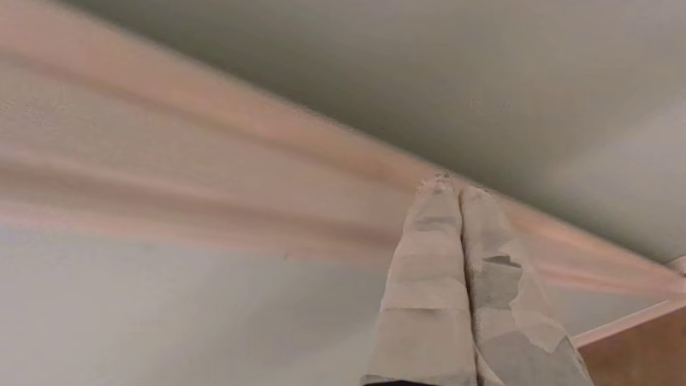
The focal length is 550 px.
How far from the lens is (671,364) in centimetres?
66.6

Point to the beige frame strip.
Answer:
[196,102]

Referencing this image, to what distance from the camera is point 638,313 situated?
69.5 cm

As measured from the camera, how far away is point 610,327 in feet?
2.348

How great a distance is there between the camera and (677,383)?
65.9 centimetres
